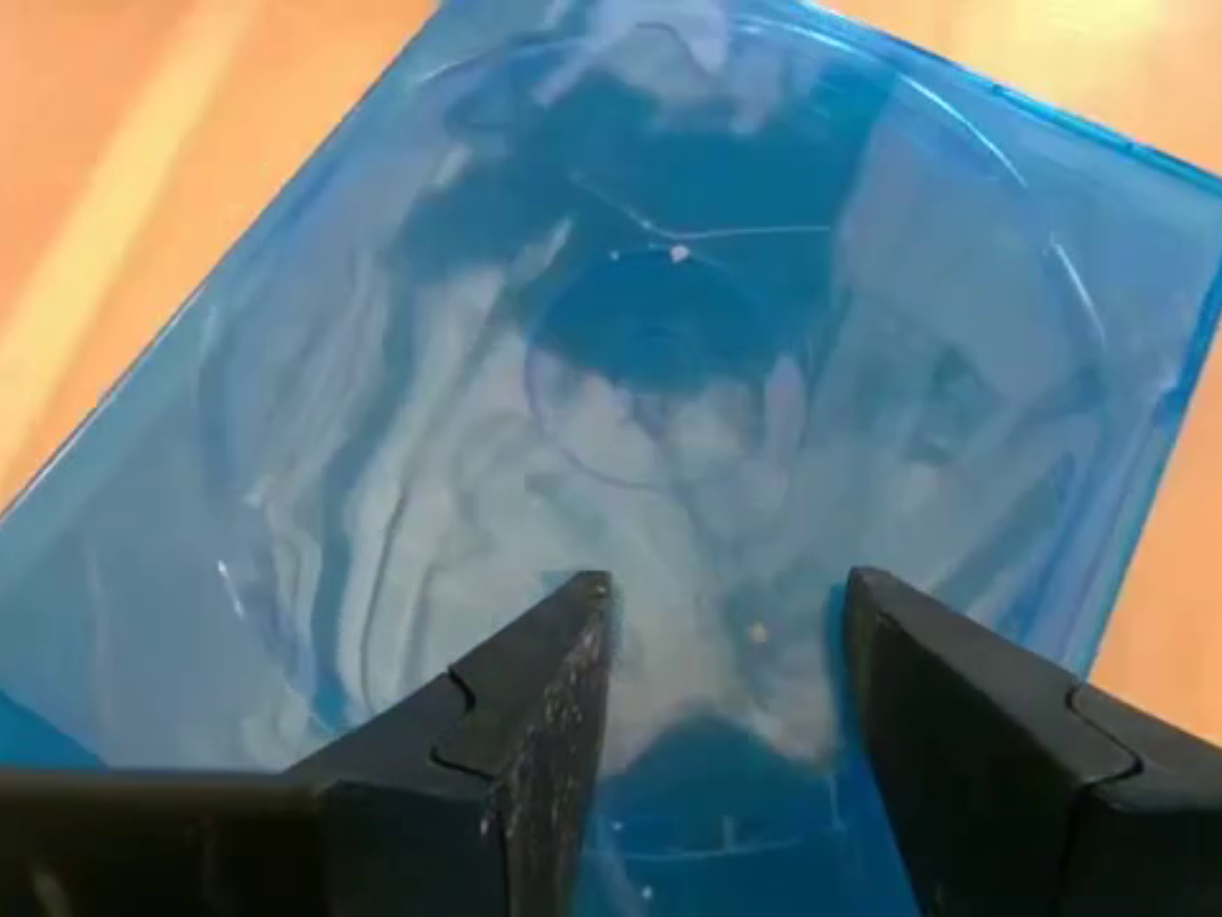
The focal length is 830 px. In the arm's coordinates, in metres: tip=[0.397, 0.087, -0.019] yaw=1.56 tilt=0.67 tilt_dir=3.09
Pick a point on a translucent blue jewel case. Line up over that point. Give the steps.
Translucent blue jewel case: at (653, 332)
Where the gripper would land: (699, 625)
Offset right in the picture ~ -0.006 m
Offset up in the picture ~ 0.046 m
Picture right, in the arm's axes = (cos(yaw), sin(yaw)) = (cos(1.56), sin(1.56)) = (0.011, 1.000)
Picture up, in the arm's axes = (-sin(yaw), cos(yaw)) = (-1.000, 0.011)
Move = offset right * picture right + offset up * picture up = -0.006 * (0.011, 1.000) + 0.046 * (-1.000, 0.011) = (-0.046, -0.005) m
New position = tip + move = (0.397, 0.087) + (-0.046, -0.005) = (0.351, 0.082) m
Length of the move = sqrt((-0.046)**2 + (-0.005)**2) = 0.046 m
Lined up before moving (within 0.02 m)? 0.046 >= 0.02, so no
